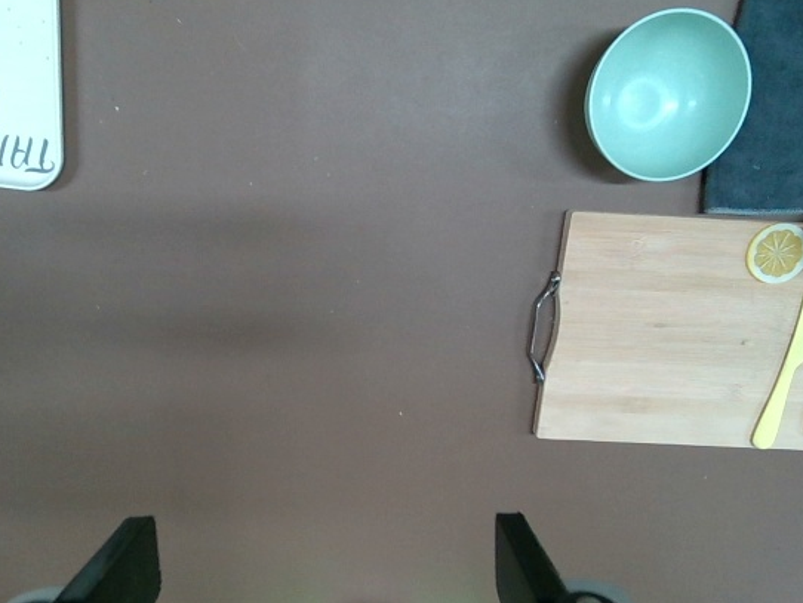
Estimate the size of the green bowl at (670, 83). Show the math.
Actual size: about 13.1 cm
Edges: (615, 40), (724, 149)
Size in the image = sqrt((724 - 615)^2 + (149 - 40)^2) = 154 px
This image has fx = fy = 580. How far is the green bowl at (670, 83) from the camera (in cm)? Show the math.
Depth = focal length * actual size / size in the image = 580 * 13.1 / 154 = 49.3 cm
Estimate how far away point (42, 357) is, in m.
0.580
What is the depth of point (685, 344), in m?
0.573
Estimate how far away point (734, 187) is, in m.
0.537
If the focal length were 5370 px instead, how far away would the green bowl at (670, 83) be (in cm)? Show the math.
Depth = focal length * actual size / size in the image = 5370 * 13.1 / 154 = 456.8 cm
